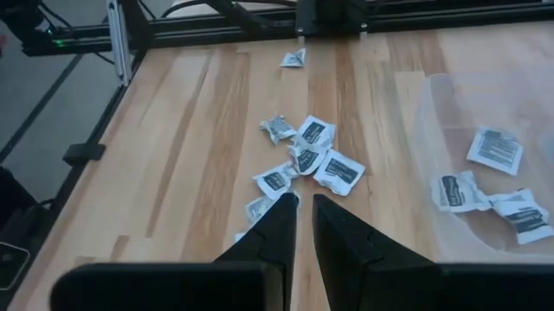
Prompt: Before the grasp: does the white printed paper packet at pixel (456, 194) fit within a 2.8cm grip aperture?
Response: no

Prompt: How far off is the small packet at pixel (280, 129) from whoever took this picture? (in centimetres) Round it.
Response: roughly 39cm

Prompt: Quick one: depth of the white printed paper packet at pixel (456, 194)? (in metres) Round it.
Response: roughly 0.31m

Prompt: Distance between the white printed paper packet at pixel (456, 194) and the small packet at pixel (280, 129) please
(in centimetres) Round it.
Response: roughly 22cm

